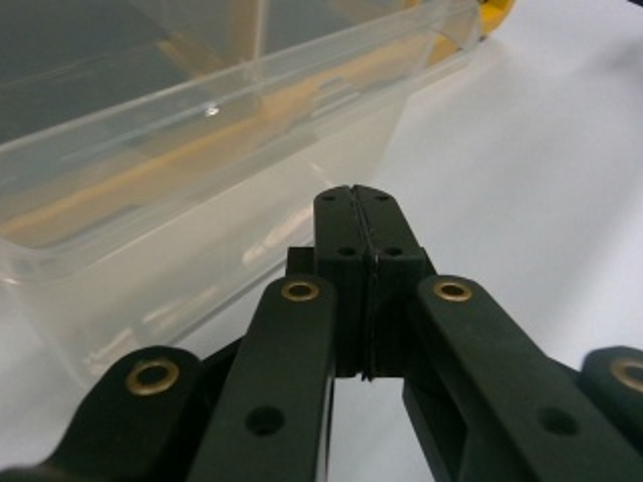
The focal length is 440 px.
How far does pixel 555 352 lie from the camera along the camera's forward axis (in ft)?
0.569

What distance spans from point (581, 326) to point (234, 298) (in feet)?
0.479

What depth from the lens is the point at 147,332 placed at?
0.141m

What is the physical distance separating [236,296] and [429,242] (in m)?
0.091

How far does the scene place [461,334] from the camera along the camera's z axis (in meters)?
0.066

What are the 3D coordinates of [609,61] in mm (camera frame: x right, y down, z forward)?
(248, -155, 372)

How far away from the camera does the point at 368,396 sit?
0.485 feet

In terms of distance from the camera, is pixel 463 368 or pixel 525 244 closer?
pixel 463 368

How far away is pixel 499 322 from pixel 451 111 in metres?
0.232

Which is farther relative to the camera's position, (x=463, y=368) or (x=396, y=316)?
(x=396, y=316)

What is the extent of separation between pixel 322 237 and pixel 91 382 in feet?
0.296

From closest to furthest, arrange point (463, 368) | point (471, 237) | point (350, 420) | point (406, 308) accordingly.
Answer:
1. point (463, 368)
2. point (406, 308)
3. point (350, 420)
4. point (471, 237)

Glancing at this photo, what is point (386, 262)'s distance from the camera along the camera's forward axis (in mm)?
82

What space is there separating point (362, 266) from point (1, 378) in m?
0.120

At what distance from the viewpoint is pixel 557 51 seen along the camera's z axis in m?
0.366

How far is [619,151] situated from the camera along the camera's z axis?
0.282 m

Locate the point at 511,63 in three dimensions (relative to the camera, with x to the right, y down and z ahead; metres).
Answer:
(0.147, -0.137, 0.335)

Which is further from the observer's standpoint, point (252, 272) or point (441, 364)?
point (252, 272)

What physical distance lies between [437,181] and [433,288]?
160mm

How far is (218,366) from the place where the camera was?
2.75 inches

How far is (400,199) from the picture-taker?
0.701ft

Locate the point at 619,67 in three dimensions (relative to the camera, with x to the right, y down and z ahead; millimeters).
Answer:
(255, -148, 369)

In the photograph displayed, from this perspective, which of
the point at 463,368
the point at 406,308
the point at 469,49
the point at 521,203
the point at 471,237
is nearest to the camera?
the point at 463,368
